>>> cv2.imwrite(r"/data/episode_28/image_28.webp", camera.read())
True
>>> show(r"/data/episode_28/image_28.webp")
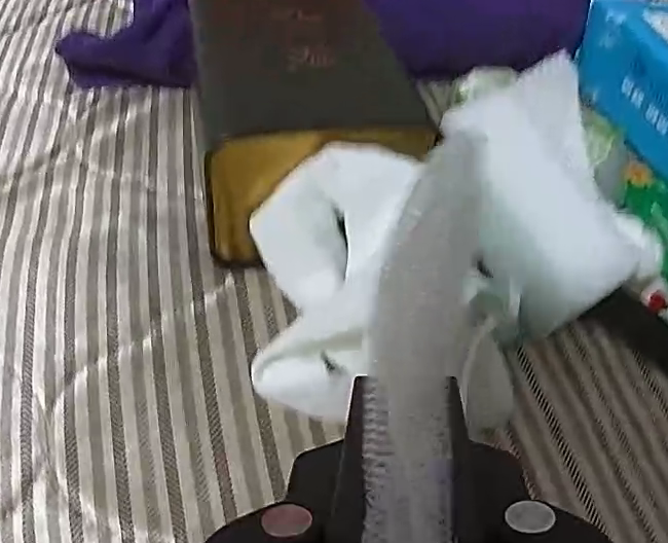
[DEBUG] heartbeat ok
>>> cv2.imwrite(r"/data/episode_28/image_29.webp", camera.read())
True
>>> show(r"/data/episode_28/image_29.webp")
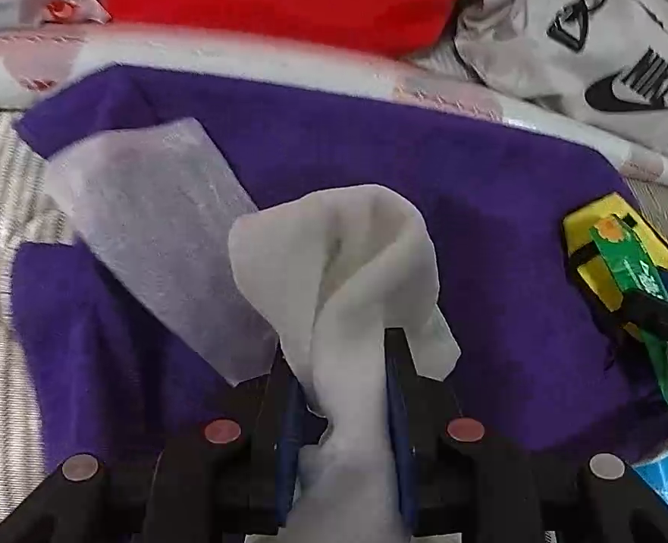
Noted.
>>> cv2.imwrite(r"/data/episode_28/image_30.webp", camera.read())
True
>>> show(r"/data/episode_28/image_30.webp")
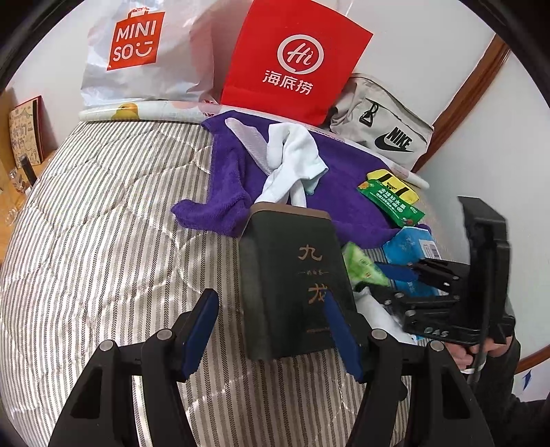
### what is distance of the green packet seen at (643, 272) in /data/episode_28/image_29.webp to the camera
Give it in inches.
8.7 in from the camera.

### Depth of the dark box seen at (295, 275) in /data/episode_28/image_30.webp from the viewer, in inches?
It's roughly 5.7 in from the lens.

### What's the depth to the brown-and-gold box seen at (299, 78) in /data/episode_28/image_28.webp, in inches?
Roughly 8.3 in.

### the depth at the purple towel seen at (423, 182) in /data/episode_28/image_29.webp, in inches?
10.1 in, roughly.

